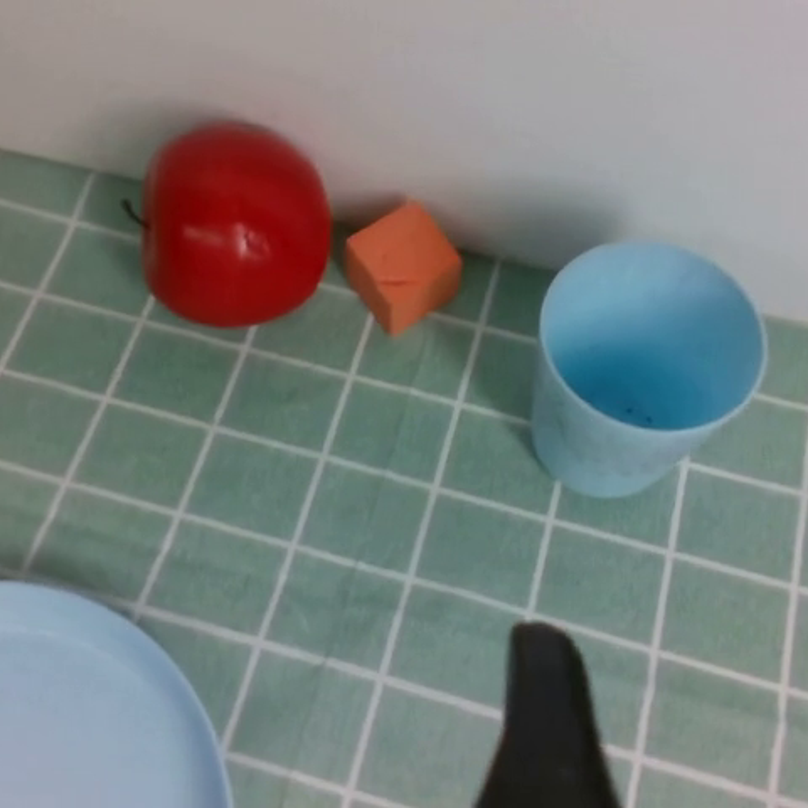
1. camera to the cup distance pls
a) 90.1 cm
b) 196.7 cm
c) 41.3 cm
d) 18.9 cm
c)
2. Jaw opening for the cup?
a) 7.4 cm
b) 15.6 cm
a)
